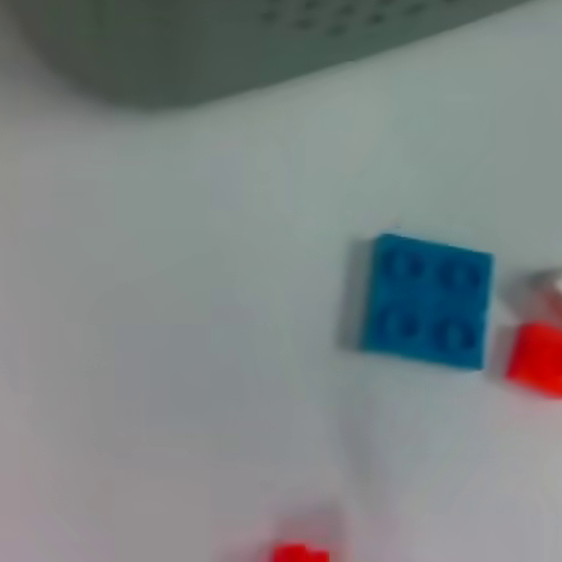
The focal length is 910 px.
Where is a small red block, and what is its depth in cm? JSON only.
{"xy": [549, 354], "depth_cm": 23.9}
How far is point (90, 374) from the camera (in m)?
0.23
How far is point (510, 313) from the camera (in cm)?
24.7
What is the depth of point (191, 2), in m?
0.17
